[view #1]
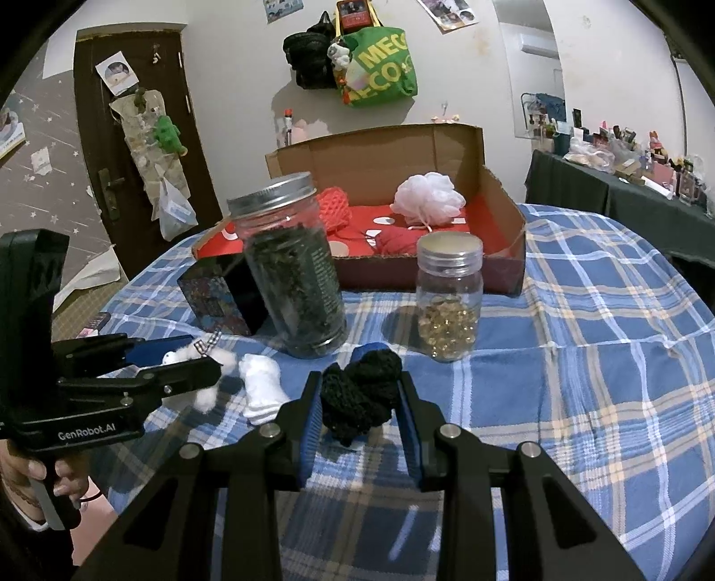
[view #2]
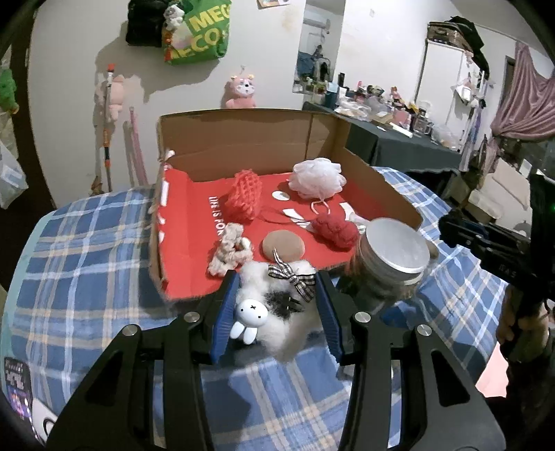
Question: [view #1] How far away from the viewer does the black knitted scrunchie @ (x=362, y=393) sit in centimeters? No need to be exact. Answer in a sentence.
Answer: Judging by eye, the black knitted scrunchie @ (x=362, y=393) is 11cm from the camera.

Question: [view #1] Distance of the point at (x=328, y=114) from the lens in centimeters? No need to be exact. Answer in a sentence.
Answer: The picture puts the point at (x=328, y=114) at a depth of 107cm.

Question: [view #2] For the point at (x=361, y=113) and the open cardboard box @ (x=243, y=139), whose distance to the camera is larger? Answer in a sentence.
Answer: In terms of distance to the camera, between the point at (x=361, y=113) and the open cardboard box @ (x=243, y=139) the larger belongs to the point at (x=361, y=113).

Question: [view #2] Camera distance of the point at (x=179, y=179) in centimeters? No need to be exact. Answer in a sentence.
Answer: The z-distance from the camera to the point at (x=179, y=179) is 33cm.

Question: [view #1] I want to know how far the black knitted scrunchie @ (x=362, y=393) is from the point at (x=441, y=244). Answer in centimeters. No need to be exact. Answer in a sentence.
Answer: Measured in 3D, the distance from the black knitted scrunchie @ (x=362, y=393) to the point at (x=441, y=244) is 9cm.

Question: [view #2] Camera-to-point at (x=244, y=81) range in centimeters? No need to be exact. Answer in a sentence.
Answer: The range from the camera to the point at (x=244, y=81) is 96cm.

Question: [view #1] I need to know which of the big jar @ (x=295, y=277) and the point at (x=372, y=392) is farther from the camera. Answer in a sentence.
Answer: When the big jar @ (x=295, y=277) and the point at (x=372, y=392) are compared by camera distance, the farther is the big jar @ (x=295, y=277).

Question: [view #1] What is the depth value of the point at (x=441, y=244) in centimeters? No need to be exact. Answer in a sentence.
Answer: Looking through the camera, the point at (x=441, y=244) is about 15cm away.

